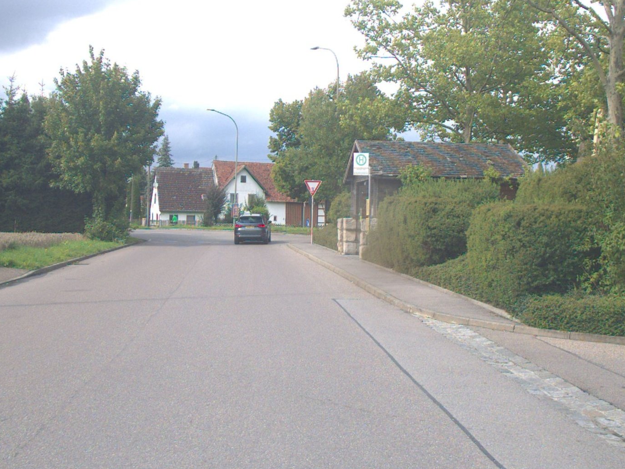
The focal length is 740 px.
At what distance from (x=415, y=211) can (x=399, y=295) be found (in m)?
3.01

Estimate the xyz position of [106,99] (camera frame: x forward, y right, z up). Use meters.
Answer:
(37.91, -10.70, 6.69)

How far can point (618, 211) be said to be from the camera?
9581 millimetres

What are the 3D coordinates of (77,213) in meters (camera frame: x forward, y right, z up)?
(41.22, -13.25, 1.09)

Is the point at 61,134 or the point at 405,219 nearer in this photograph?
the point at 405,219

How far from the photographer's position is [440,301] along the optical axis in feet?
41.1

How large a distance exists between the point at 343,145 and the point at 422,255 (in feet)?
64.6

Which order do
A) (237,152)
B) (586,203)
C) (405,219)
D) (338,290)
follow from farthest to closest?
(237,152) > (405,219) > (338,290) > (586,203)

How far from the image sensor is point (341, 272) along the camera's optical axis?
19.5m

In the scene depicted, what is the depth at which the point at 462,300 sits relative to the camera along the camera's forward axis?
12548 millimetres

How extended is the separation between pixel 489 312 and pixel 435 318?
794 millimetres

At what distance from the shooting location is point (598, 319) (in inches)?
370

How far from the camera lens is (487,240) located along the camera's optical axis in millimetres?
11462

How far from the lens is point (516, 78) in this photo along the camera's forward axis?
3198 cm

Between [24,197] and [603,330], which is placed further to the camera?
[24,197]

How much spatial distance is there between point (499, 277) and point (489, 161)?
12986 millimetres

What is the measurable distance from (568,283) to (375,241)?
11.3 metres

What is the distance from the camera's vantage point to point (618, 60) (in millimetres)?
18087

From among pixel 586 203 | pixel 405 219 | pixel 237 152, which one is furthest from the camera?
pixel 237 152

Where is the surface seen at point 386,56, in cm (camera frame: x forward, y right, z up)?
(3003, 300, 691)

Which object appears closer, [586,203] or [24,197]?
[586,203]

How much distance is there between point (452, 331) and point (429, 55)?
2080 centimetres

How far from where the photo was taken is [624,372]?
7428mm
